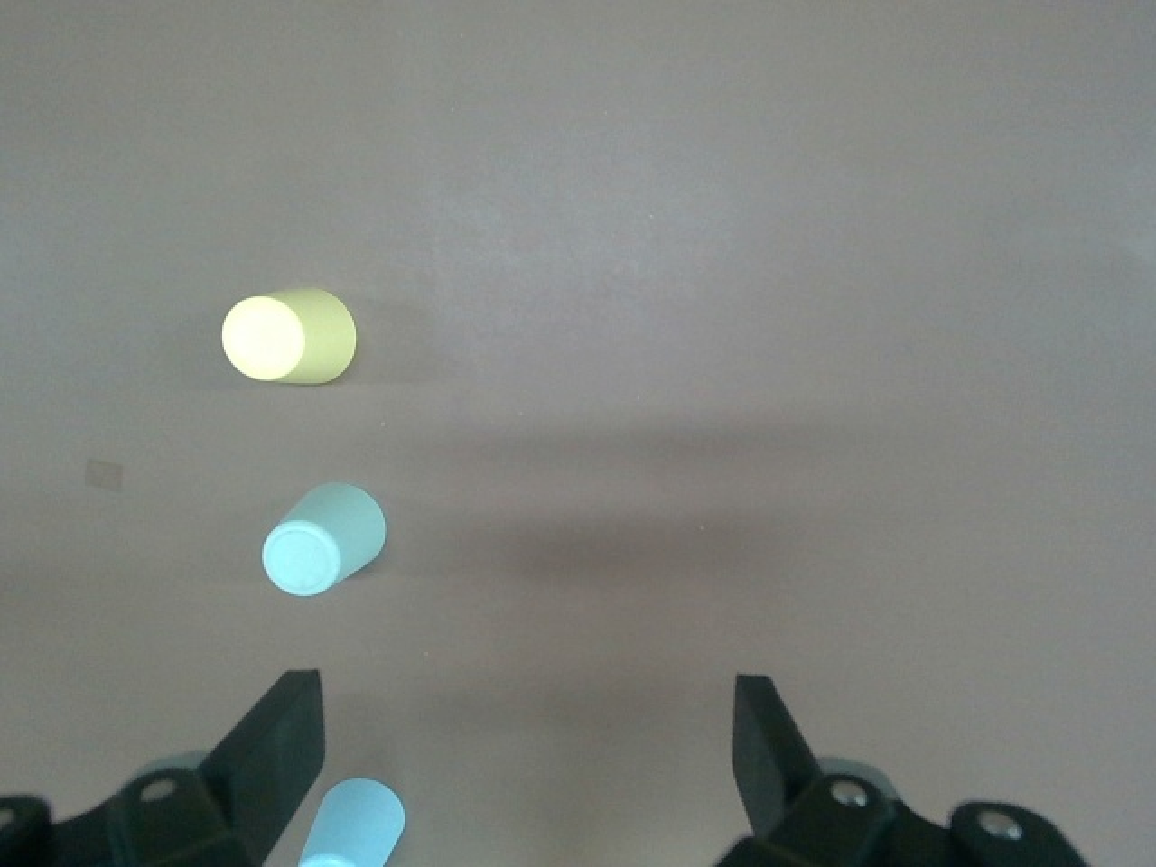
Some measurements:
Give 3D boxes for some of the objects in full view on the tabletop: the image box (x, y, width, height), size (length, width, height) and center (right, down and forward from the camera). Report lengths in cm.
1. yellow cup: [222, 287, 134, 98]; [6.7, 6.4, 8.4]; [-20.4, -7.3, 51.0] cm
2. light blue cup: [262, 482, 125, 114]; [6.9, 6.6, 8.1]; [-19.0, 7.5, 53.4] cm

